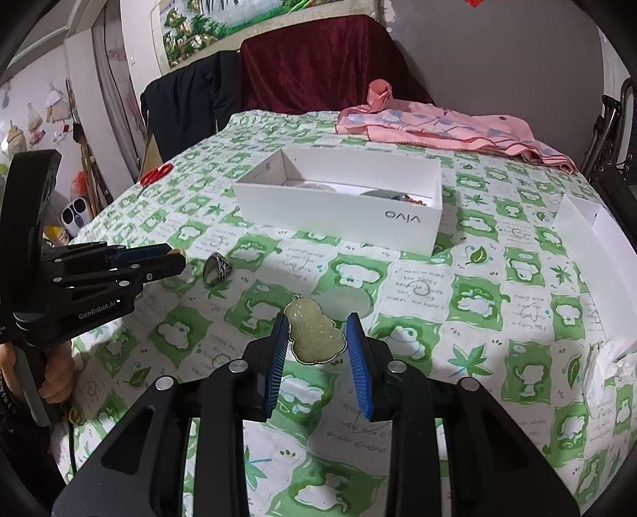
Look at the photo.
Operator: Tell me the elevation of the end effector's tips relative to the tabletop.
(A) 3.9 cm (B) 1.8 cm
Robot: B
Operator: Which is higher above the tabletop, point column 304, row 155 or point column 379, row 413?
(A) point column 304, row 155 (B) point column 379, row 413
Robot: B
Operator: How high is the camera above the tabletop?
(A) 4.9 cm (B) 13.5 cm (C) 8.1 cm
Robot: B
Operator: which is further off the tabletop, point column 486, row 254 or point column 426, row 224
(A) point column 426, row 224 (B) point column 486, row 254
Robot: A
